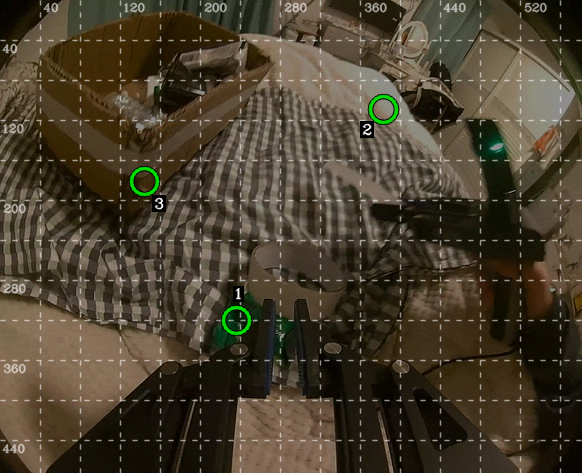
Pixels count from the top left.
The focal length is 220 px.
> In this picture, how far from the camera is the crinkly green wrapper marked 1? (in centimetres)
16.8 cm
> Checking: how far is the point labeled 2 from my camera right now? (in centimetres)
47.4 cm
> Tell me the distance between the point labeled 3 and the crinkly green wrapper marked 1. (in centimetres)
14.0 cm
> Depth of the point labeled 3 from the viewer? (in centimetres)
15.8 cm
